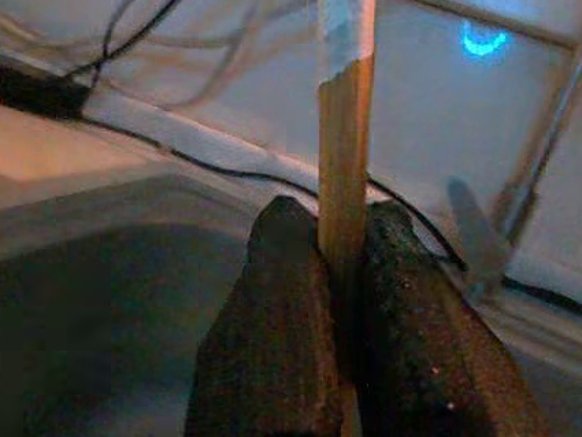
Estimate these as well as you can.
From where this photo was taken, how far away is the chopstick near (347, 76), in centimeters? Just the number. 7.4
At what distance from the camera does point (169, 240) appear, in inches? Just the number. 15.0
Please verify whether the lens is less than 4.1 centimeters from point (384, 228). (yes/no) No
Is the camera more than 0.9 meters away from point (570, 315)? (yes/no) No
